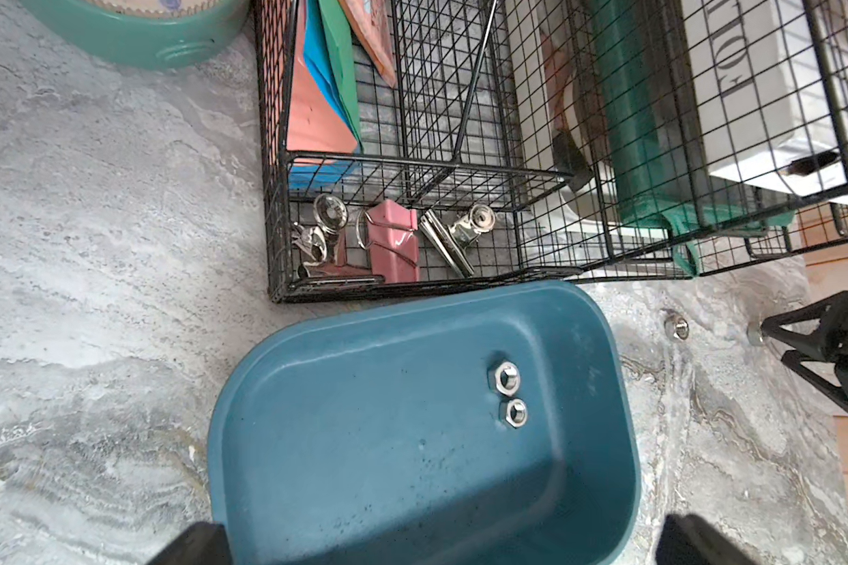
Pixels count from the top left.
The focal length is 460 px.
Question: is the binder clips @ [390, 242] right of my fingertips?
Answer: No

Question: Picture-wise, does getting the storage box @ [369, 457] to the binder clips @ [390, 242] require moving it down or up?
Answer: up

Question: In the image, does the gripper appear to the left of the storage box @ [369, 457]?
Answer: No

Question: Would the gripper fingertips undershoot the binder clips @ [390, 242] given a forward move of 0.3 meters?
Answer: No

